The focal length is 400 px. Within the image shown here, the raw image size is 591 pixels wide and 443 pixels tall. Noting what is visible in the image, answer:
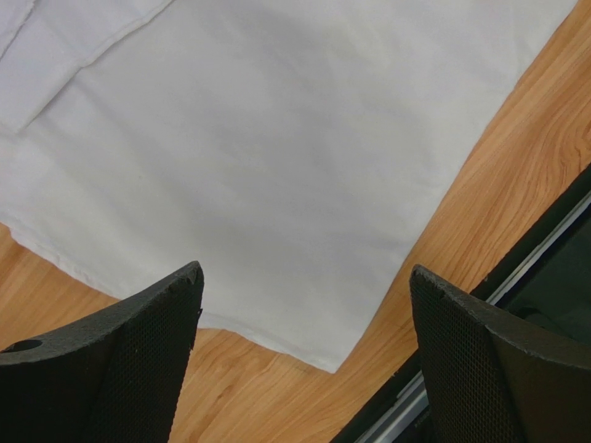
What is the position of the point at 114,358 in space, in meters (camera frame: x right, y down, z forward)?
(-0.037, 0.028, 0.081)

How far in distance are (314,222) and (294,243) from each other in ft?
0.061

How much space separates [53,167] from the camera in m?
0.248

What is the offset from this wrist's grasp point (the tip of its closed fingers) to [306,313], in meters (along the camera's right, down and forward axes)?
(0.003, 0.042, 0.120)

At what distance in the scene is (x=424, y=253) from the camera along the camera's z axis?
262 millimetres

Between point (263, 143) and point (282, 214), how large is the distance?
0.046 metres

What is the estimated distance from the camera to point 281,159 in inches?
9.78

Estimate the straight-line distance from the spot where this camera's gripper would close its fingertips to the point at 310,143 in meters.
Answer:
0.119

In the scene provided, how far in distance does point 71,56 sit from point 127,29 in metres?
0.036

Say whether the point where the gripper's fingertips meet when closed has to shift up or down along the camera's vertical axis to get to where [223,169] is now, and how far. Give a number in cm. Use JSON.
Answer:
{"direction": "up", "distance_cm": 5.2}

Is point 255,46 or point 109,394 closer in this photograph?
point 109,394

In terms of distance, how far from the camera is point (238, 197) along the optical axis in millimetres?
253

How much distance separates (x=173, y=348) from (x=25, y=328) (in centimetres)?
21.3

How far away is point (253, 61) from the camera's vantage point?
23.7 centimetres

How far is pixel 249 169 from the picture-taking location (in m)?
0.249

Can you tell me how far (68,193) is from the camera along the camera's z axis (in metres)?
0.251

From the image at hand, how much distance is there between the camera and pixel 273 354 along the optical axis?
274 millimetres

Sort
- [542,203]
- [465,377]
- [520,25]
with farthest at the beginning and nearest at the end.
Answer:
[542,203]
[520,25]
[465,377]

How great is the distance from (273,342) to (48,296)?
15.0 cm

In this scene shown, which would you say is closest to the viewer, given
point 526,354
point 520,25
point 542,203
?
point 526,354

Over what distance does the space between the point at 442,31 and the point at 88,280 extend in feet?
0.885

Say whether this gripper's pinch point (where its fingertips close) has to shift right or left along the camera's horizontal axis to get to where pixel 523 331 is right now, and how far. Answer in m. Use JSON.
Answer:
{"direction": "right", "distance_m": 0.047}

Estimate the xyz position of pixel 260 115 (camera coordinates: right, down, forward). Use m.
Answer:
(-0.021, -0.064, 0.243)

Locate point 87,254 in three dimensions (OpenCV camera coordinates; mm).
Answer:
(-133, 21, 259)

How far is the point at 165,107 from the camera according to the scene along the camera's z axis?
9.51 inches

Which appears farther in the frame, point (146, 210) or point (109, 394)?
point (146, 210)
